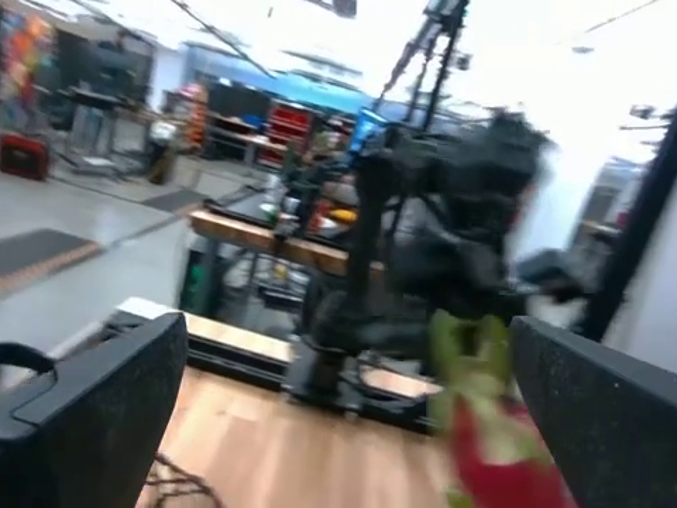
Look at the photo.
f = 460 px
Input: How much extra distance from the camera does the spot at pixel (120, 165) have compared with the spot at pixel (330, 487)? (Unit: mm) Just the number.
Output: 4700
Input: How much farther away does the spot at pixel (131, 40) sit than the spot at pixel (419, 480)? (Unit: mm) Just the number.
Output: 4220
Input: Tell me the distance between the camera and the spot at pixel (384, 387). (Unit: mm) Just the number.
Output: 797
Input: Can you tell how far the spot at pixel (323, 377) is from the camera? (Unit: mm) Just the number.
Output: 736
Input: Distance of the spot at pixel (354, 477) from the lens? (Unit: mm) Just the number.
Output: 599
